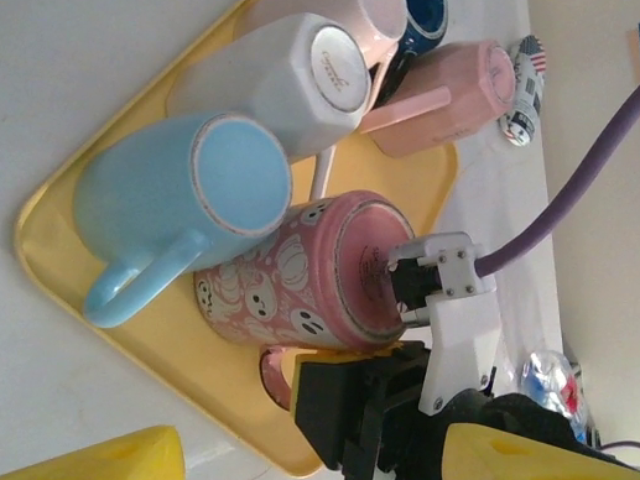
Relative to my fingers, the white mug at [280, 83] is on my left.
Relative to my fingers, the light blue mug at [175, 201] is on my left.
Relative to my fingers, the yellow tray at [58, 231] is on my left.
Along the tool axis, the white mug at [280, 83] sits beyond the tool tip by 18.9cm.
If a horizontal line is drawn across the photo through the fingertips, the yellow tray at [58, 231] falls above it.
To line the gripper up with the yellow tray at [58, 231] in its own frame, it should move 13.5cm to the left and 2.3cm down.
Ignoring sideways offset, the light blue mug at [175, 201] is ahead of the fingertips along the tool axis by 13.1cm.
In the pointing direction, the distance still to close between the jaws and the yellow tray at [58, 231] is 17.2cm.
